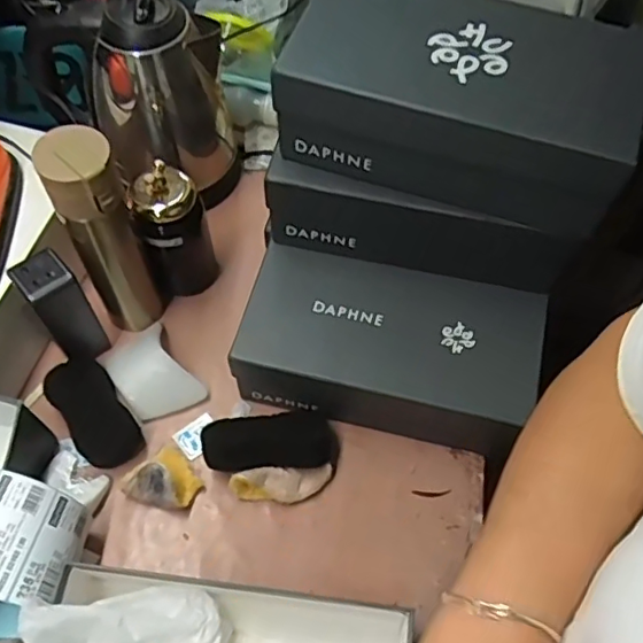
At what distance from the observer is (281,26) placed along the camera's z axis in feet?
2.868

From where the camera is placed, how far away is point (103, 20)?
0.675 metres

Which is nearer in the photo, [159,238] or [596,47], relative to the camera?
[596,47]

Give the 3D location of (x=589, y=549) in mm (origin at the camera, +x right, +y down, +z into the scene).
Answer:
(131, 112, 299)

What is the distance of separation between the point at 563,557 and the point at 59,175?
47.6 centimetres

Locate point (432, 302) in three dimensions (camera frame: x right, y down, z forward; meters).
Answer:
(0.114, -0.016, 0.661)

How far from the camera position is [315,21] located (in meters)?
0.551

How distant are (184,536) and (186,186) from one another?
0.355 meters

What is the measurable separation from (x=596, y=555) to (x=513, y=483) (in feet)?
0.169

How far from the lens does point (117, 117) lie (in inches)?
29.15

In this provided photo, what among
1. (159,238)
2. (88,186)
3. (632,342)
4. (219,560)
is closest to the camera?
(632,342)

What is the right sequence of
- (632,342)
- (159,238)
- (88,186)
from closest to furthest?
(632,342) < (88,186) < (159,238)

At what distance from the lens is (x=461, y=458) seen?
665 millimetres

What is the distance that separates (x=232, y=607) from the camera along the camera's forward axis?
22.41 inches

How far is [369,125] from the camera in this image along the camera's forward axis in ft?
1.833

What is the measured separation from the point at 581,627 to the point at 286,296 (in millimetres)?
443

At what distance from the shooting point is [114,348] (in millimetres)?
726

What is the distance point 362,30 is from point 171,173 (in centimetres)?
23.5

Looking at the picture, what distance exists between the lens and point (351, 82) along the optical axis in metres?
0.548

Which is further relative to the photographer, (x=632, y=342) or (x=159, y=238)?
(x=159, y=238)

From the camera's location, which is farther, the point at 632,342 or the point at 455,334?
the point at 455,334

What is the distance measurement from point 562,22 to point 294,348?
0.368 meters

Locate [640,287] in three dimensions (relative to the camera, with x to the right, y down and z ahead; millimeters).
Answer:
(423, -41, 853)
